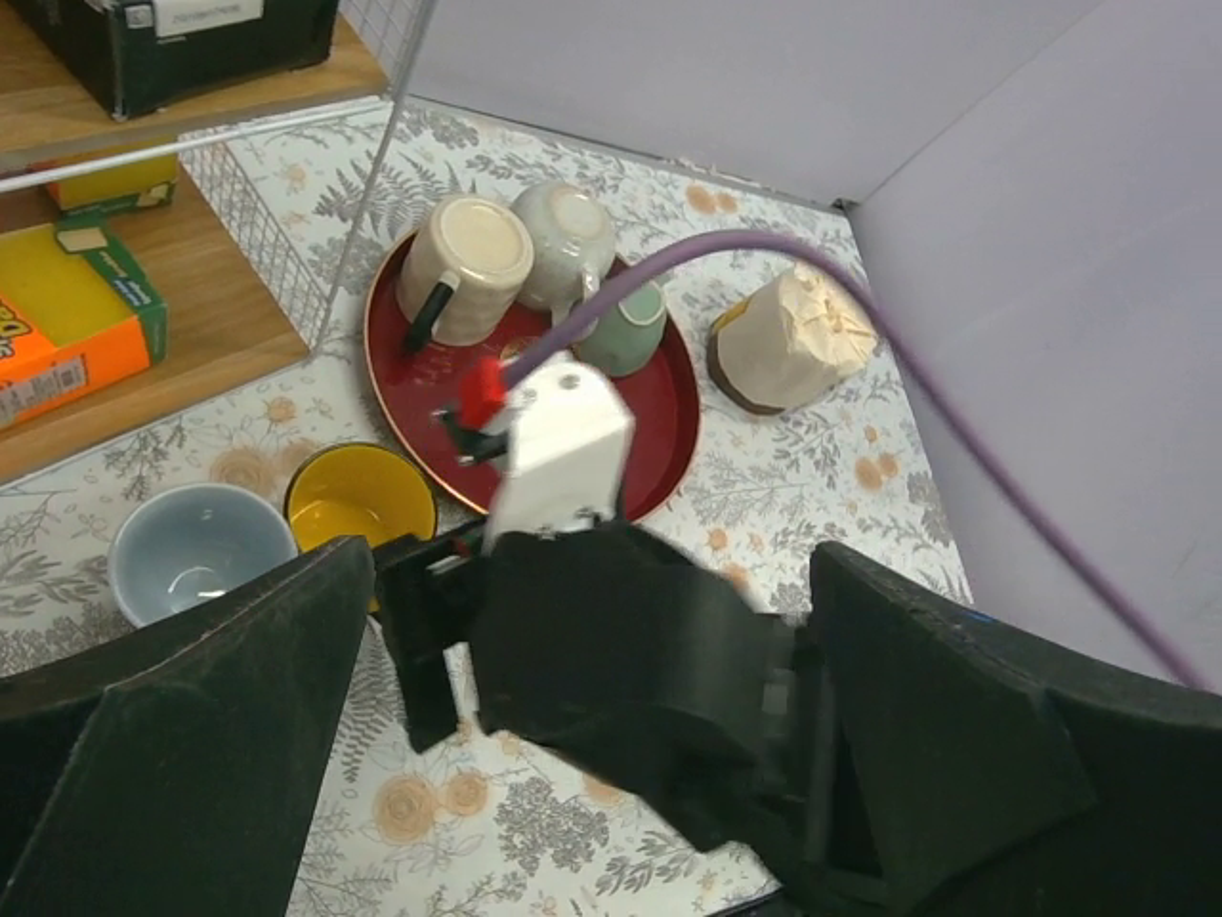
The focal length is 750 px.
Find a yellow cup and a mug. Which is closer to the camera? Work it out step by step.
Yellow cup: at (354, 488), depth ~ 49.1 cm
Mug: at (472, 249), depth ~ 54.1 cm
Depths: 49.1 < 54.1
Answer: yellow cup
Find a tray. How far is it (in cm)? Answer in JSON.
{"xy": [417, 383], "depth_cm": 57.5}
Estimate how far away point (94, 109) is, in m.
0.269
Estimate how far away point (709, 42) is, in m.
0.717
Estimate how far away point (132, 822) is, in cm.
7.3
